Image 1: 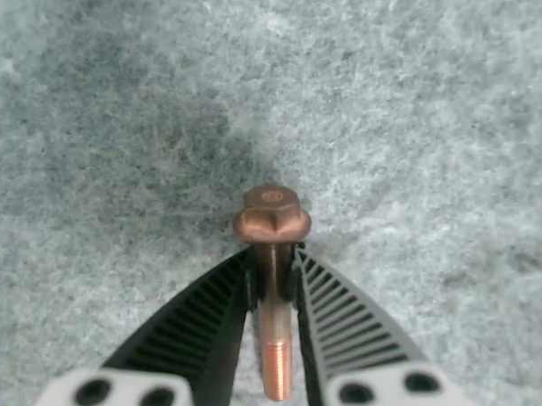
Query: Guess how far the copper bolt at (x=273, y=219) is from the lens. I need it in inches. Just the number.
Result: 4.1
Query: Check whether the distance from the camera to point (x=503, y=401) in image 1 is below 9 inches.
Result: Yes.
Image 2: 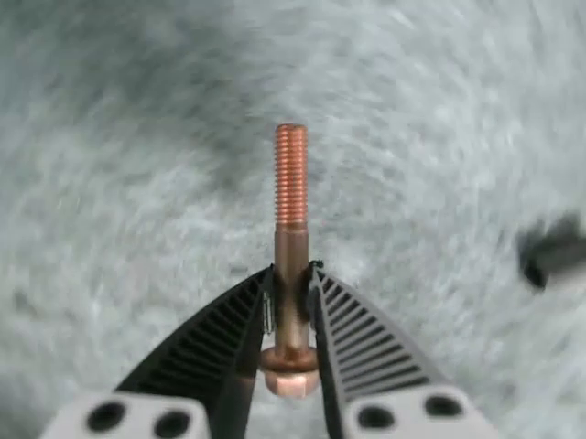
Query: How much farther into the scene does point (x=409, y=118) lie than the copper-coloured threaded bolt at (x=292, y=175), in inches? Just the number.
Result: 1.9
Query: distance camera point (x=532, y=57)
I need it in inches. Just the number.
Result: 7.2
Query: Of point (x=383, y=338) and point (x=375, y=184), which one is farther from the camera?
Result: point (x=375, y=184)
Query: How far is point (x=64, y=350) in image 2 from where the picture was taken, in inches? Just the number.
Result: 6.5
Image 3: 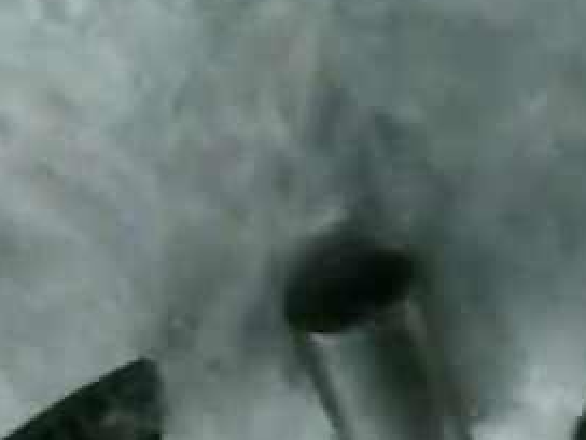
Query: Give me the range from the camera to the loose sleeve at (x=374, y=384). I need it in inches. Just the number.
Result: 5.2
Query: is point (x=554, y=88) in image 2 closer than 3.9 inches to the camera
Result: No.
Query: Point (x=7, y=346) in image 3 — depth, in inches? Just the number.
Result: 5.1
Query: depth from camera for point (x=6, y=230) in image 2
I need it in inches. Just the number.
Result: 6.2
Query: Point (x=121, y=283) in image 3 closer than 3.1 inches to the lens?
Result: No.
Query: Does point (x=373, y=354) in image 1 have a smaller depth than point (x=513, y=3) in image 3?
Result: Yes.
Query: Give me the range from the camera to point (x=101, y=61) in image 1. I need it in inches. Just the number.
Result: 5.2
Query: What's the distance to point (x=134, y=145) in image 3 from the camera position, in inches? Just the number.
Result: 4.8
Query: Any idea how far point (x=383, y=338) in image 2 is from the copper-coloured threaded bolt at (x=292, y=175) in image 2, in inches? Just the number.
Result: 2.3
